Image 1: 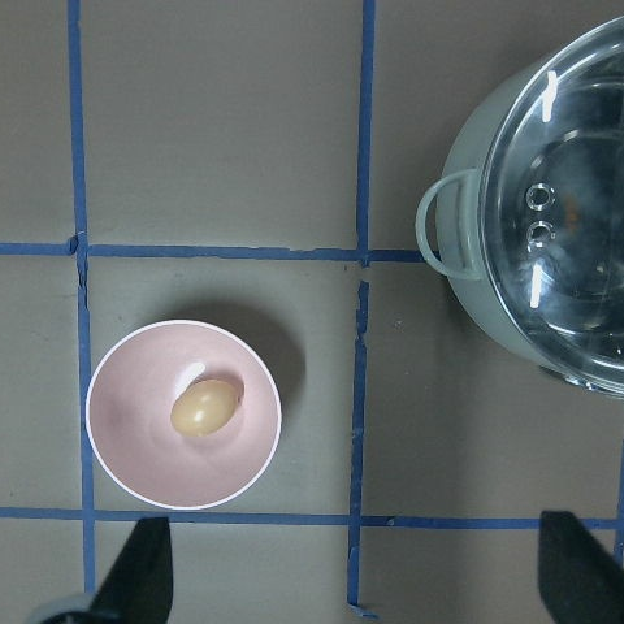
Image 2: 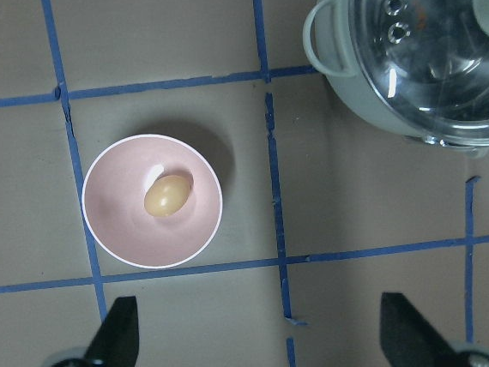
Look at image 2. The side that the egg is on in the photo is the left.
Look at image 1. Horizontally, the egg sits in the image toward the left.
